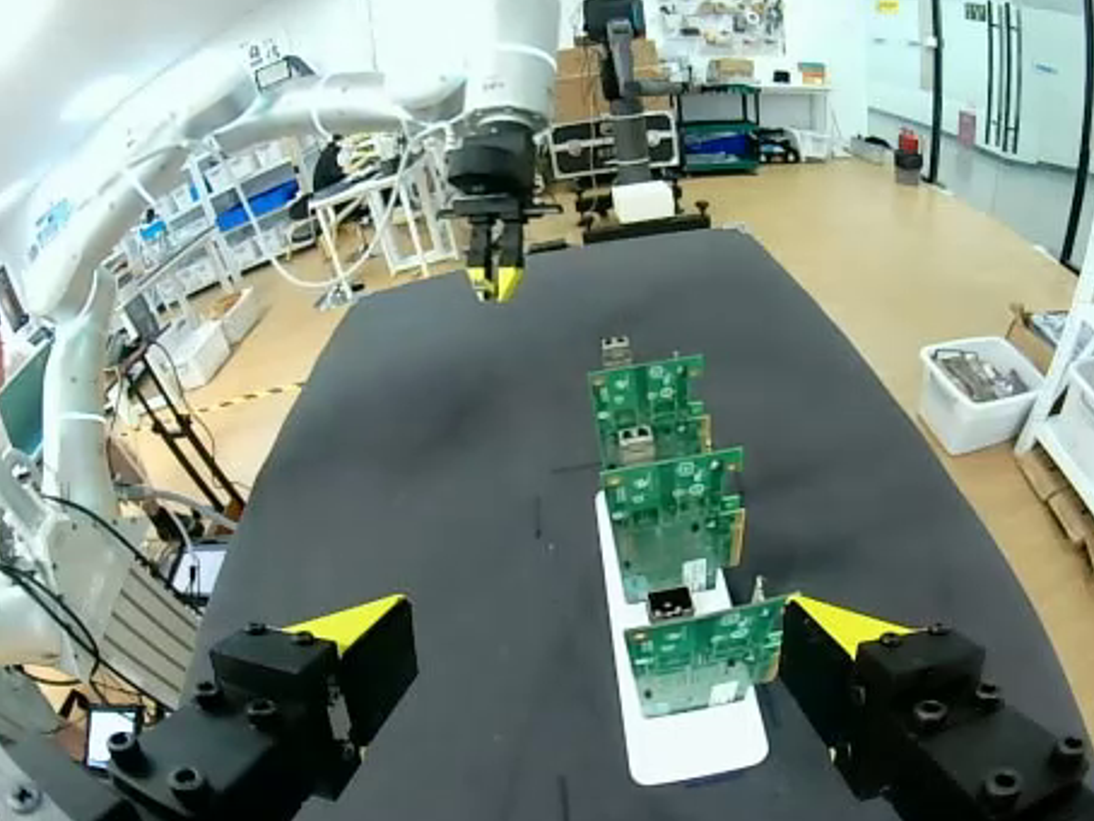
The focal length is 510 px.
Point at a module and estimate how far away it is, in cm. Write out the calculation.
Location: (678, 509)
Opposite edges: (615, 537), (743, 514)
Apparent size = √((743 - 615)² + (537 - 514)²) = 130 px
True size ≈ 6.5 cm
Depth = focal length × true size / apparent size = 510 × 6.5 / 130 = 25.5 cm
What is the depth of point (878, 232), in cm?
253.6
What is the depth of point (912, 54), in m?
2.895
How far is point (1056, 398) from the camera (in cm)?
110.3
